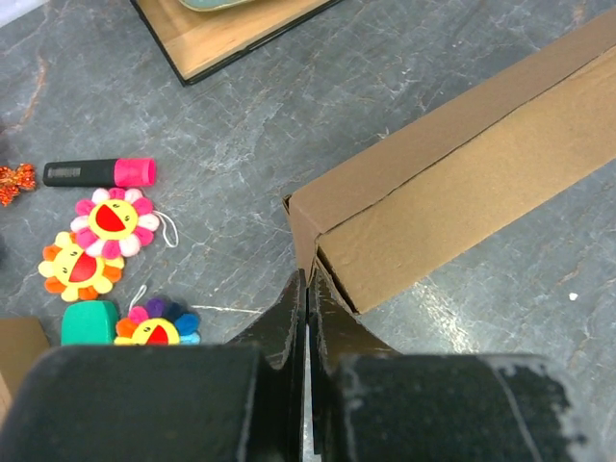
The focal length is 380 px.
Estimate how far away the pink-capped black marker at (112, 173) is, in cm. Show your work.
Real size ≈ 10.7 cm
Edge pixels: (43, 175), (155, 172)
Apparent size = √((155 - 43)² + (175 - 172)²) = 112 px
Distance from the camera = focal length · real size / apparent size = 380 · 10.7 / 112 = 36.3 cm
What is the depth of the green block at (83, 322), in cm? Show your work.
Real size ≈ 4.5 cm
Edge pixels: (62, 322), (115, 322)
Apparent size = 115 - 62 = 53 px
Distance from the camera = focal length · real size / apparent size = 380 · 4.5 / 53 = 32.3 cm
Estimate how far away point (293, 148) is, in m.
0.365
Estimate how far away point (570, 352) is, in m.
0.324
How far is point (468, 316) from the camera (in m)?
0.332
